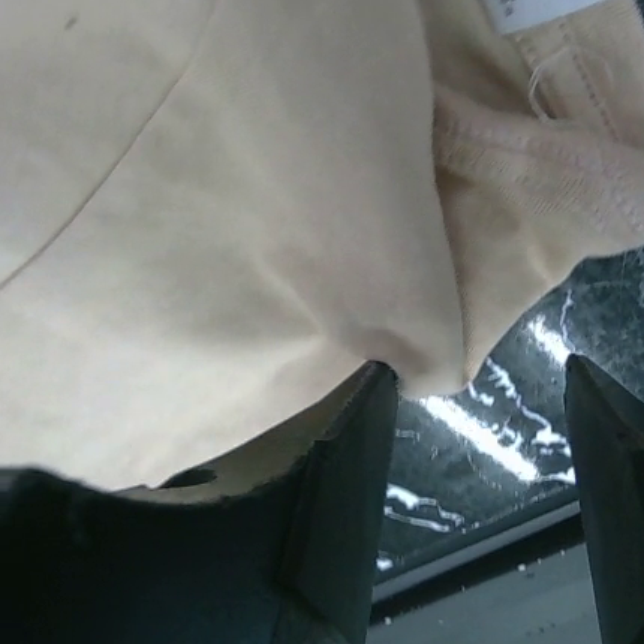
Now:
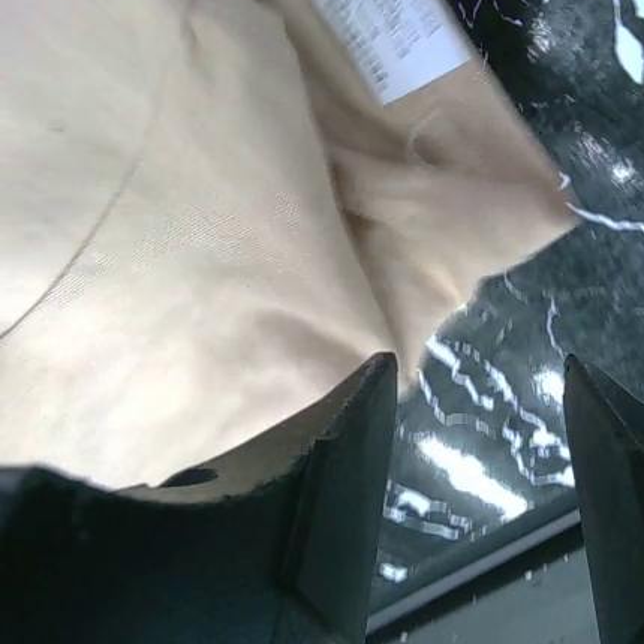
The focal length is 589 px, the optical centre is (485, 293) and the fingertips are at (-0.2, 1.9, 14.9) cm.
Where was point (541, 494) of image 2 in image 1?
[540, 491]
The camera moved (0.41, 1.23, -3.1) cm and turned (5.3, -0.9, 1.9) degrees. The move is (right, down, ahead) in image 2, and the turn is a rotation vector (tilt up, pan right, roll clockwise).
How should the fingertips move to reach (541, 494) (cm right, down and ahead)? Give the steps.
Match in image 1: (540, 491)
Lens distortion: small
Without the rotation = (540, 491) rotated by (-5.3, 0.9, -1.9) degrees = (559, 552)
Parallax in y = 552 - 494 = 58 px
Pixels from centre = 552 - 293 = 259 px
Depth = (focal length * move down - pixels from centre * move ahead) / parallax = (589 * 1.23 - 259 * (-3.1)) / 58 = (724.47 - (-802.9)) / 58 = 1527.37 / 58 = 26.3 cm
Right of the camera = (x - centre x) * depth / focal length = (541 - 485) * 26.3 / 589 = 2.5 cm
Down from the camera = (y - centre y) * depth / focal length = (494 - 293) * 26.3 / 589 = 9.0 cm
Offset = (right, down, depth) - fingertips = (2.5, 9.0, 26.3) - (-0.2, 1.9, 14.9) = (2.7, 7.1, 11.4) cm
Is that point where the fingertips would close? no
